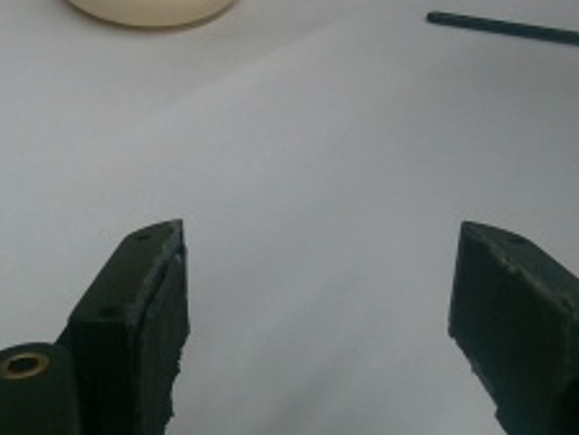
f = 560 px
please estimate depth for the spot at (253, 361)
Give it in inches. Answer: 6.8 inches
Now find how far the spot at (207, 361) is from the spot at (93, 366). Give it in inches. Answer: 4.1 inches
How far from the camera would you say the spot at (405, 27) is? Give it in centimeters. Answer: 30.5 centimeters
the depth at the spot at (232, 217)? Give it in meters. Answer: 0.209 meters
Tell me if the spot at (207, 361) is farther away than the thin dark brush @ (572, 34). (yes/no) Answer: no
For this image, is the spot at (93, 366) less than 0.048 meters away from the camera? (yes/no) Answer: no
